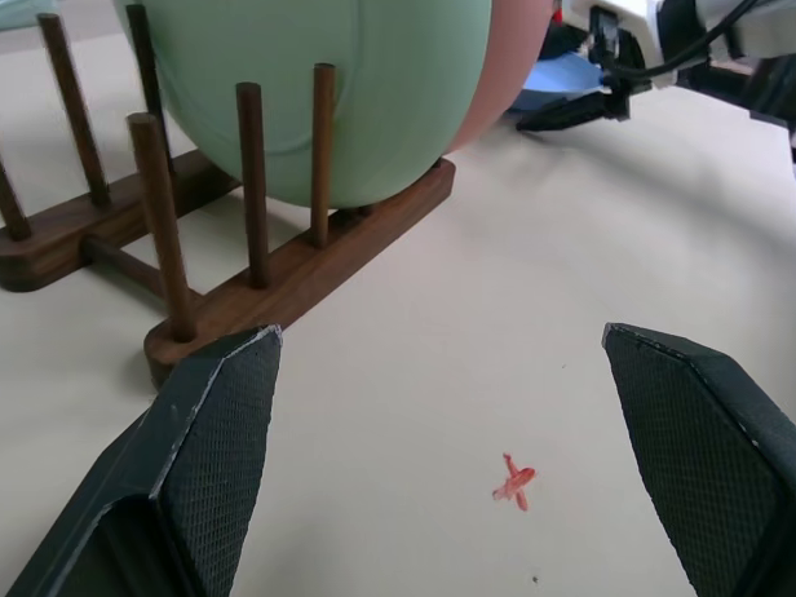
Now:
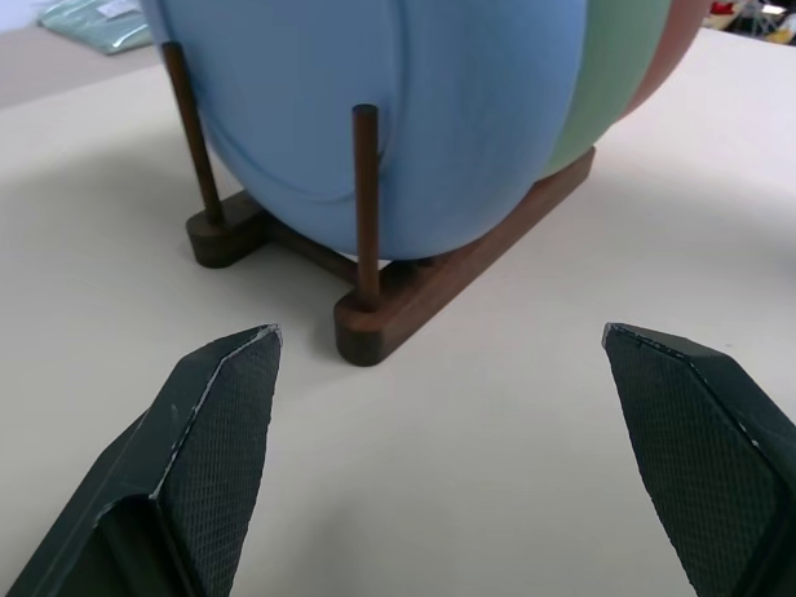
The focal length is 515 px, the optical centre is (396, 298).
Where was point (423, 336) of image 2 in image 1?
hidden
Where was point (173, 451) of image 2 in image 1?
on the gripper
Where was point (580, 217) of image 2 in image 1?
[440, 235]
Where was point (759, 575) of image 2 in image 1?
on the gripper
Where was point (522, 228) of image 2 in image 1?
[379, 246]
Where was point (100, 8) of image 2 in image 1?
out of view
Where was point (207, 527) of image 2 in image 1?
on the gripper
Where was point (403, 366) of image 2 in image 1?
hidden
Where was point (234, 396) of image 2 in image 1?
on the gripper
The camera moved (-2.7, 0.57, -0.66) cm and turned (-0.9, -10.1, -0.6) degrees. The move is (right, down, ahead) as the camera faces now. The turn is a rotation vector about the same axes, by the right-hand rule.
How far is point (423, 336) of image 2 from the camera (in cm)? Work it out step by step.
In image 1: hidden, so can't triangulate
Depth ≈ 21.0 cm
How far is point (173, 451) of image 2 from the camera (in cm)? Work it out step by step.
In image 1: it moves with the camera, so can't triangulate
Depth ≈ 6.0 cm
